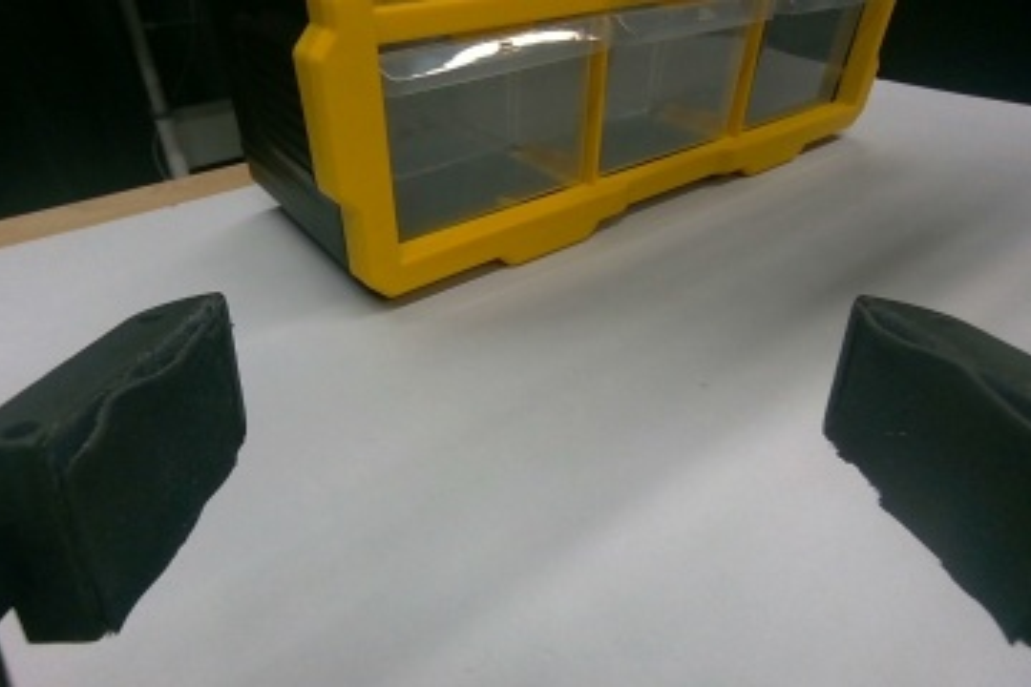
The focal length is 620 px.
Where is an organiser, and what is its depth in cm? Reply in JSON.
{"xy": [459, 127], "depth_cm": 27.0}
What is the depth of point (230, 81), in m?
0.316
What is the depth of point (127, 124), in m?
1.248
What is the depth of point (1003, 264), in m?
0.308
